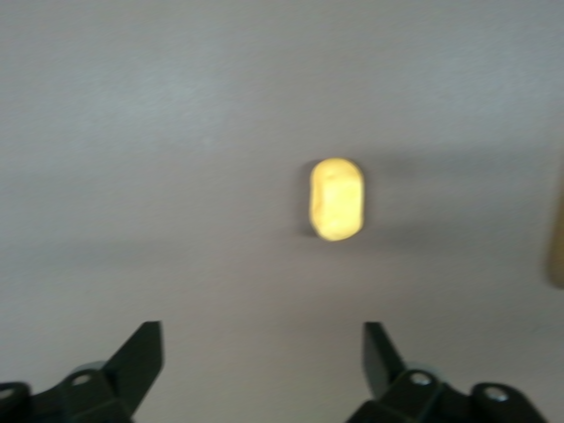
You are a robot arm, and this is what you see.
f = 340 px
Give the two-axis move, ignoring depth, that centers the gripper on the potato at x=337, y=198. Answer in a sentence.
To face the potato at x=337, y=198 head-on, the hand should translate 6.7 centimetres right and 6.2 centimetres up.
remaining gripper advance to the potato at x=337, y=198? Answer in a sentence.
Along the tool axis, the potato at x=337, y=198 sits beyond the tool tip by 21.1 centimetres.
